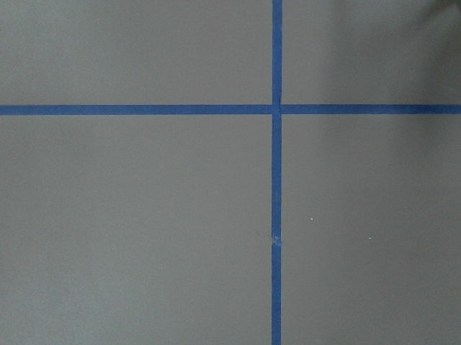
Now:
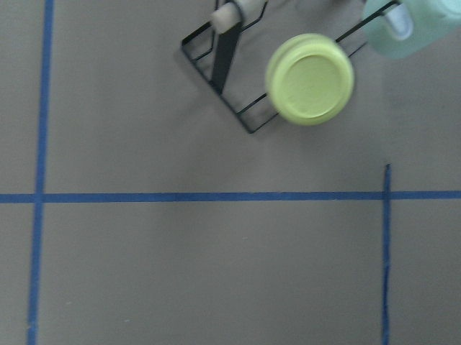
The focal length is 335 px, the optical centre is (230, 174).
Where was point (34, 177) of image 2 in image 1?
[270, 87]
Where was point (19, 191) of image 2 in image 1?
[255, 102]
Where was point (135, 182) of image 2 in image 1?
[374, 92]
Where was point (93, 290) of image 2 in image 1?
[330, 207]
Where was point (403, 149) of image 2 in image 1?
out of view
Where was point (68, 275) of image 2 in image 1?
[305, 191]
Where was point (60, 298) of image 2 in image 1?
[297, 214]
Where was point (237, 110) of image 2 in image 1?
out of view
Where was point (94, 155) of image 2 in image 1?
[332, 63]
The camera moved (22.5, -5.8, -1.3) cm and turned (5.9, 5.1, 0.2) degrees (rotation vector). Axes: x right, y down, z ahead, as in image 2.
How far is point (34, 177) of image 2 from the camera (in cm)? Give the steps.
Match in image 1: (270, 87)
Lens distortion: small
Corrected for the turn = (270, 87) rotated by (-5.9, -5.1, -0.2) degrees = (239, 123)
Shift in x = 239 - 34 = 205 px
Pixels from centre = 239 - 230 = 9 px
Depth = (focal length × move right - pixels from centre × move ahead) / shift = (335 × 22.5 - 9 × (-1.3)) / 205 = (7537.5 - (-11.7)) / 205 = 7549.2 / 205 = 36.8 cm
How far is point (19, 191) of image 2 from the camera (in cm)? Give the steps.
Match in image 1: (255, 102)
Lens distortion: small
Corrected for the turn = (255, 102) rotated by (-5.9, -5.1, -0.2) degrees = (225, 138)
Shift in x = 225 - 19 = 206 px
Pixels from centre = 225 - 230 = -5 px
Depth = (focal length × move right - pixels from centre × move ahead) / shift = (335 × 22.5 - (-5) × (-1.3)) / 206 = (7537.5 - 6.5) / 206 = 7531 / 206 = 36.6 cm
